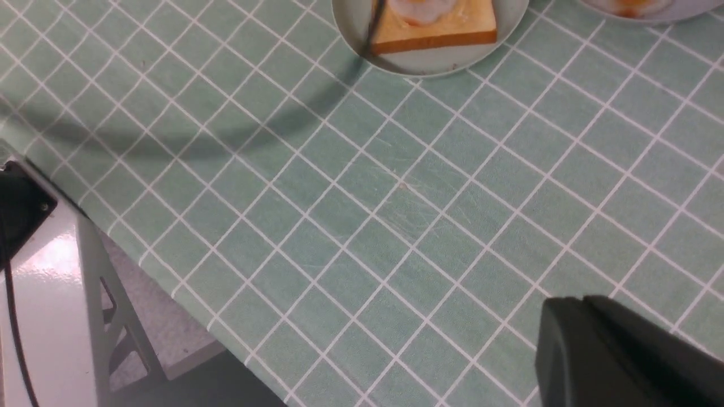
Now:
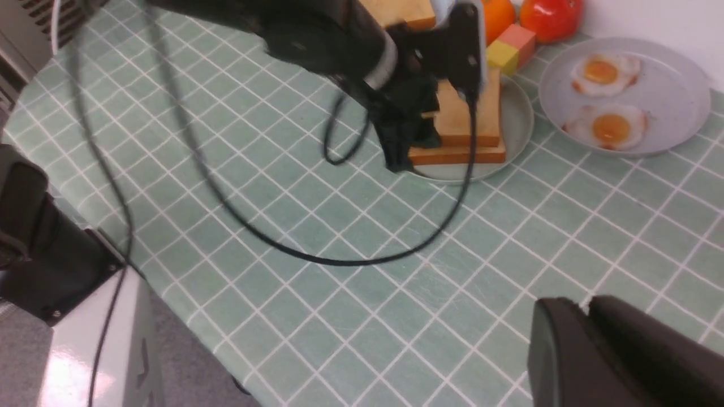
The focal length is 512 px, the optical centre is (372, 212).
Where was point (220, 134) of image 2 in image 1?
[145, 24]
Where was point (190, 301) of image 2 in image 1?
[138, 240]
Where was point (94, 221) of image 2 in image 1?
[20, 149]
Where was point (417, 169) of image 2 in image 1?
[386, 60]
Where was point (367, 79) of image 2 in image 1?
moved
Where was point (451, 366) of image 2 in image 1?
[432, 304]
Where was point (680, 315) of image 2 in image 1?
[701, 233]
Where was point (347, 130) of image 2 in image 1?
[296, 7]
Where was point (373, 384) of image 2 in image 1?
[346, 327]
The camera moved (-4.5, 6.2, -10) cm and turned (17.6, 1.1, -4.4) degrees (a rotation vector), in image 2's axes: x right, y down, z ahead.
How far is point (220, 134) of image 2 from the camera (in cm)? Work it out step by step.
Match in image 1: (145, 24)
Lens distortion: small
Without the rotation = (145, 24) rotated by (-17.6, -1.1, 4.4) degrees = (157, 172)
Shift in x = 157 - 220 = -63 px
Pixels from centre = 157 - 372 = -215 px
Depth = (focal length × move right - pixels from centre × move ahead) / shift = (512 × (-4.5) - (-215) × (-10)) / (-63) = (-2304 - 2150) / (-63) = -4454 / (-63) = 70.7 cm
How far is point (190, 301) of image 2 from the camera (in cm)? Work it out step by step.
Match in image 1: (138, 240)
Lens distortion: small
Without the rotation = (138, 240) rotated by (-17.6, -1.1, 4.4) degrees = (103, 386)
Shift in x = 103 - 190 = -87 px
Pixels from centre = 103 - 372 = -269 px
Depth = (focal length × move right - pixels from centre × move ahead) / shift = (512 × (-4.5) - (-269) × (-10)) / (-87) = (-2304 - 2690) / (-87) = -4994 / (-87) = 57.4 cm
